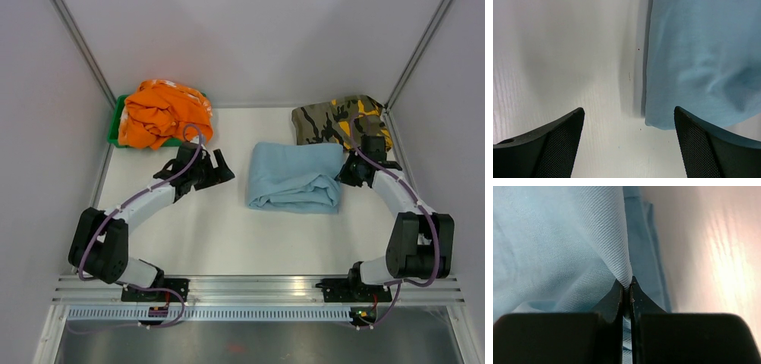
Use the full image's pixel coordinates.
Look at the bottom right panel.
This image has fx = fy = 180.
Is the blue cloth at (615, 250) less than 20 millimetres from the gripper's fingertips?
no
